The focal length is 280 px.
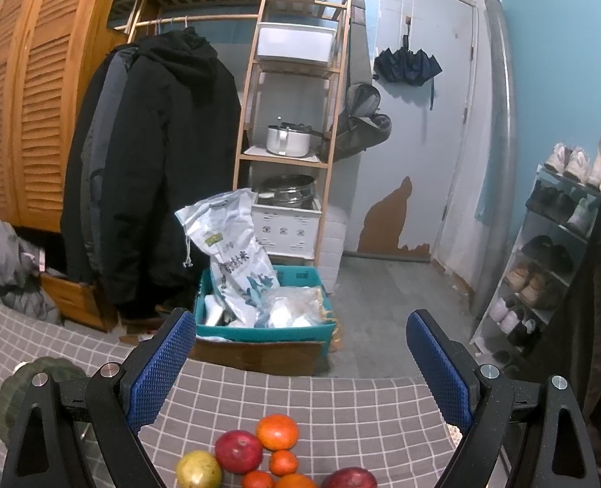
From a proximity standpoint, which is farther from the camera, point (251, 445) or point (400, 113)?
point (400, 113)

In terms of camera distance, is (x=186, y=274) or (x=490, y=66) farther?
(x=490, y=66)

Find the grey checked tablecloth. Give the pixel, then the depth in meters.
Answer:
[351, 407], 0.443 meters

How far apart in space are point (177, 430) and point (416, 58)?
5.884ft

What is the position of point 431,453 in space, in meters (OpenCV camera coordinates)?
(0.221, 0.357, 0.338)

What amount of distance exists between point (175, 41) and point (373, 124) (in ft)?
2.15

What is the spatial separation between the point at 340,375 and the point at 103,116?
1.14 m

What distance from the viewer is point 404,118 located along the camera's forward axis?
1511 millimetres

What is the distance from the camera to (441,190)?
1713 millimetres

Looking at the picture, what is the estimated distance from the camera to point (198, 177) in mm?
712

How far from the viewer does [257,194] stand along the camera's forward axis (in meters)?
0.94

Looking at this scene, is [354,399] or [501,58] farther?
[501,58]

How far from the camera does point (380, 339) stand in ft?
3.81

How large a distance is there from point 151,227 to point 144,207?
0.324ft

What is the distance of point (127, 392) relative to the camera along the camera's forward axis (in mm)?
61

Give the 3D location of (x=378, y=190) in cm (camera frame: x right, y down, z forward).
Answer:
(49.2, -33.4, 170.0)

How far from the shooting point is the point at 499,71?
42.68 inches

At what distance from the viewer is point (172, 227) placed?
70.2cm
